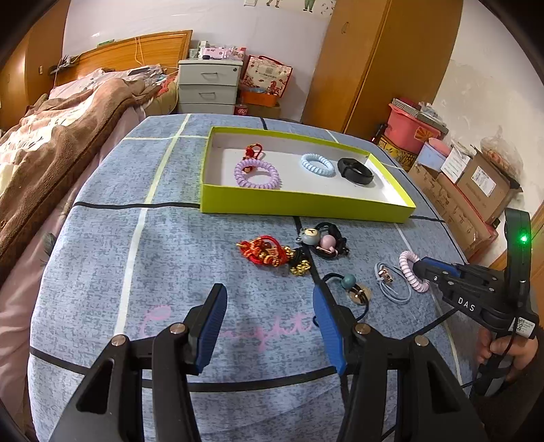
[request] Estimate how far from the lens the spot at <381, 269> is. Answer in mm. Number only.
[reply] 183
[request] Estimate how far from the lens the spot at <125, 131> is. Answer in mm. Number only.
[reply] 505
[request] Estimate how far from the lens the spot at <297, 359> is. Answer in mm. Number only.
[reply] 123
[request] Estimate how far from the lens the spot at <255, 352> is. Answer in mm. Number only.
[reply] 122
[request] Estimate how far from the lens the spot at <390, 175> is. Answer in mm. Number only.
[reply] 287
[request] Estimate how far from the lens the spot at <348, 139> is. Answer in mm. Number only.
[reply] 435
